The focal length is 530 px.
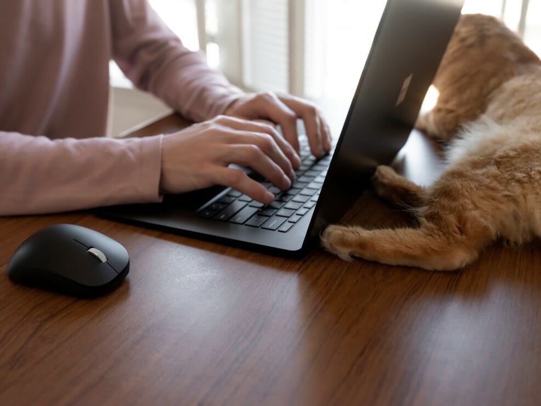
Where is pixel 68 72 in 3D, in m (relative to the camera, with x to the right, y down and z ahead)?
(-0.43, -0.28, 1.14)

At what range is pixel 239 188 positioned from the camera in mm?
777

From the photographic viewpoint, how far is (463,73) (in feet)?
4.17

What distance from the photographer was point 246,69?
7.23 feet

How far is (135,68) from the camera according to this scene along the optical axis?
4.25ft

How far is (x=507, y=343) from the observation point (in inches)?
21.8

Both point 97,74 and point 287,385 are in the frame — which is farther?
point 97,74

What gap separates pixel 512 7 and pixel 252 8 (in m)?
0.95

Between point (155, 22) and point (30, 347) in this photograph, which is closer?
point (30, 347)

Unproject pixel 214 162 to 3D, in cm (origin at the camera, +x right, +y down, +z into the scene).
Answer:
(-8, -6, 80)

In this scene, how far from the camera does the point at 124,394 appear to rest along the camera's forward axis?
19.5 inches

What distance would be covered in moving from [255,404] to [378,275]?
0.25 m

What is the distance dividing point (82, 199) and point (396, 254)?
465 mm

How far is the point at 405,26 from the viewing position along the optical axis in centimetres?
68

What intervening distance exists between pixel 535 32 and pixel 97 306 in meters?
1.54

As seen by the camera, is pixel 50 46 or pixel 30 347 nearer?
pixel 30 347

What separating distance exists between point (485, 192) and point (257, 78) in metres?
1.55

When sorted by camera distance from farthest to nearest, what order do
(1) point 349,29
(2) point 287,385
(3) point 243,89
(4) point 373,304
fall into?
1. (3) point 243,89
2. (1) point 349,29
3. (4) point 373,304
4. (2) point 287,385

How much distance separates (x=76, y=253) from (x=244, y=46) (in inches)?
66.4

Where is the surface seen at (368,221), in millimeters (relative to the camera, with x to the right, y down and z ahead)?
(148, 29, 803)

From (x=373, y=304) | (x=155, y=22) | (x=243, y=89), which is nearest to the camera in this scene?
(x=373, y=304)

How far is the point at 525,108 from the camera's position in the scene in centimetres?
102

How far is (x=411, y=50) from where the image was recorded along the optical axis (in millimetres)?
762
